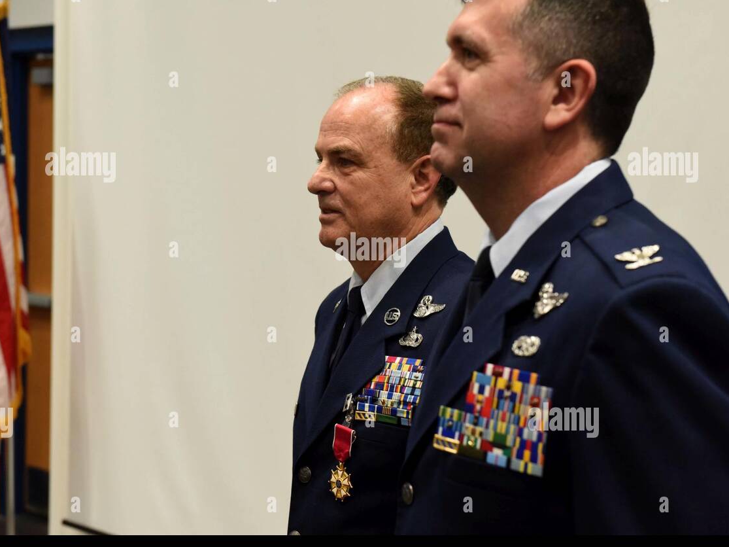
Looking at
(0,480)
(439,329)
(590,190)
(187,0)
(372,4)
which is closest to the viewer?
(590,190)

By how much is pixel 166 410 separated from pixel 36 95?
1.96 m

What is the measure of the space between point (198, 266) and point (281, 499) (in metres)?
0.83

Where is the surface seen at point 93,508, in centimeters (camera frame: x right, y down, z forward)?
(-105, 91, 364)

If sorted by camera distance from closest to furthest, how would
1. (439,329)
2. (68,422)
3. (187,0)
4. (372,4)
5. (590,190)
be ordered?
(590,190) → (439,329) → (372,4) → (187,0) → (68,422)

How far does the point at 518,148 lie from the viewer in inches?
44.6

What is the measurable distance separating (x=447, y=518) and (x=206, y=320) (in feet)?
7.01

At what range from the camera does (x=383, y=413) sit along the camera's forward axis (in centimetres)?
152

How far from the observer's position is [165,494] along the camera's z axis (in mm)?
3305

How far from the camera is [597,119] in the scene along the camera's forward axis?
1.14 m

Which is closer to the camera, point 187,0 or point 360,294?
point 360,294

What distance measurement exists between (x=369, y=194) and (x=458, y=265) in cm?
21

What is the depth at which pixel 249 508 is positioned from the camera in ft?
9.80

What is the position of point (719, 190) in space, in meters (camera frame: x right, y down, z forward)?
(0.78, -0.18, 2.07)

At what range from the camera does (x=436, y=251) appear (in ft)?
5.49

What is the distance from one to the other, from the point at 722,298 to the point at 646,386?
0.50 ft

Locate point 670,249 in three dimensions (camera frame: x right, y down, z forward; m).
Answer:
(0.34, -0.03, 1.04)

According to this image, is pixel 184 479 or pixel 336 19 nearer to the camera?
pixel 336 19

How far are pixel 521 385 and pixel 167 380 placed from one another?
2401 millimetres

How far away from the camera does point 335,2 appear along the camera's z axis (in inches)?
108

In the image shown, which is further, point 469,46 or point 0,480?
point 0,480

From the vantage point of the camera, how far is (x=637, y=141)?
84.7 inches

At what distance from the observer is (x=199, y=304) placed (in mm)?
3167
